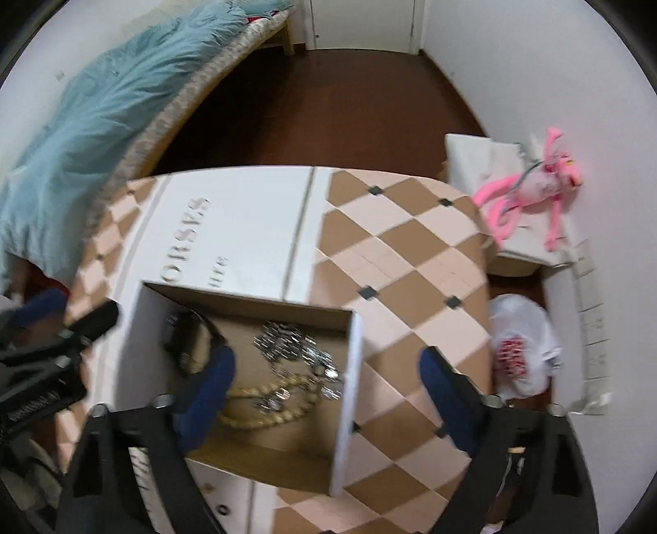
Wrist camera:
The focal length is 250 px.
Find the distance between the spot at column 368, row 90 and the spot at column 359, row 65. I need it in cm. Estimated: 44.8 cm.
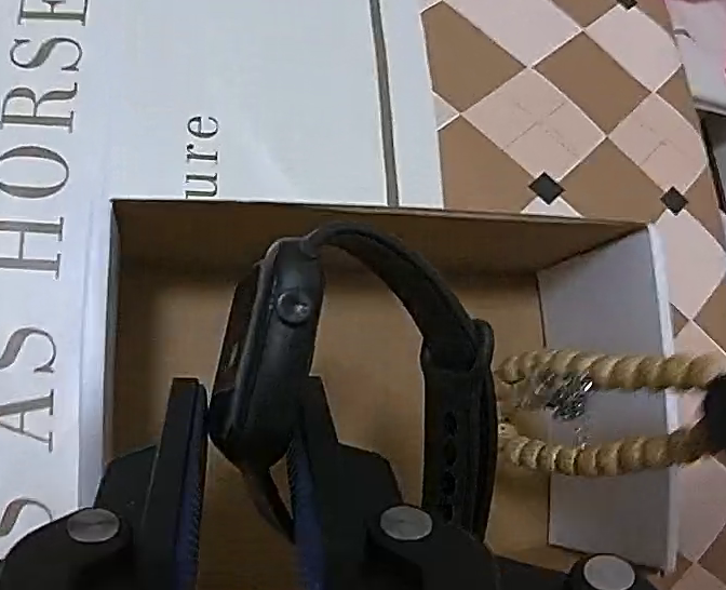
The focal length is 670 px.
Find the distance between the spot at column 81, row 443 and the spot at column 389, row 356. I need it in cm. Estimated: 11.4 cm.
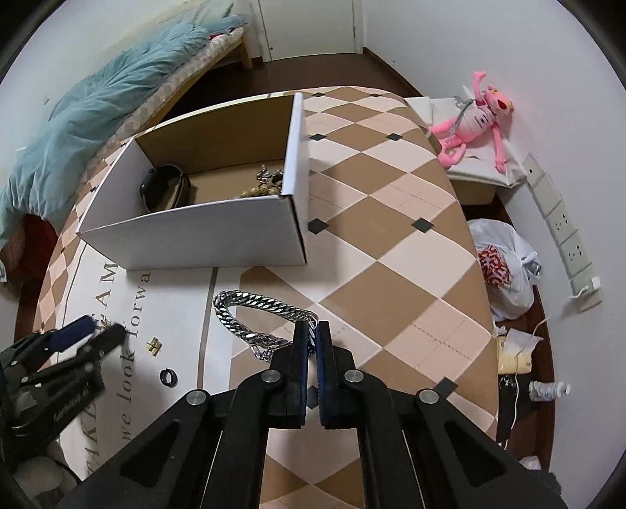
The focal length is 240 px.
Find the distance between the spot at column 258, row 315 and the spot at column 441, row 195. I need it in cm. Estimated: 17.9 cm.
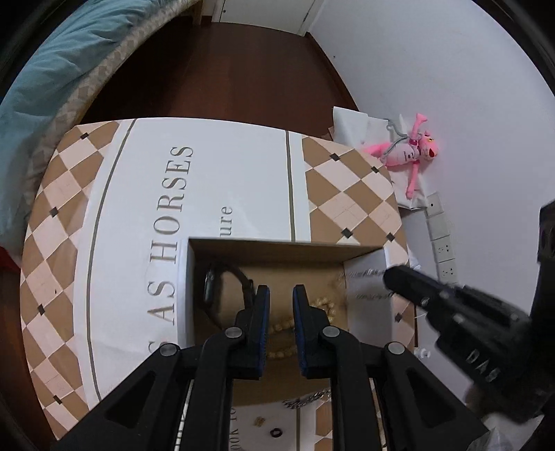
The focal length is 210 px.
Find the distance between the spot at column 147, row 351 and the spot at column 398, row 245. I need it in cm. Estimated: 35.4 cm.
